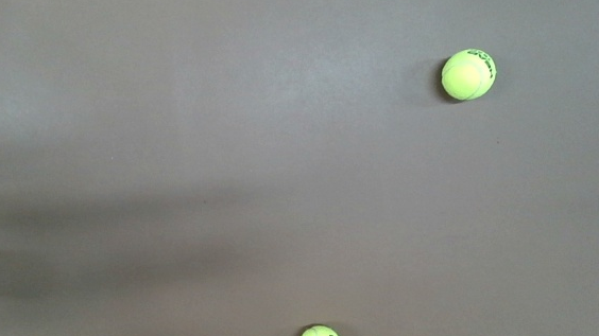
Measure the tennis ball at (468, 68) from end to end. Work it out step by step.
Actual size ≈ 6.5 cm
Endpoints: (468, 49), (468, 99)
Apparent size = 99 - 49 = 50 px
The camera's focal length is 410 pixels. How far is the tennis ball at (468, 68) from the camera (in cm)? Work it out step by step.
Depth = focal length × actual size / apparent size = 410 × 6.5 / 50 = 53.3 cm
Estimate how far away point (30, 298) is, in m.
0.660
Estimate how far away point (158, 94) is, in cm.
60.0
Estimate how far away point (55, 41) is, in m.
0.587
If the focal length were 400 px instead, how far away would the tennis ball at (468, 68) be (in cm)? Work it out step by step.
Depth = focal length × actual size / apparent size = 400 × 6.5 / 50 = 52.0 cm
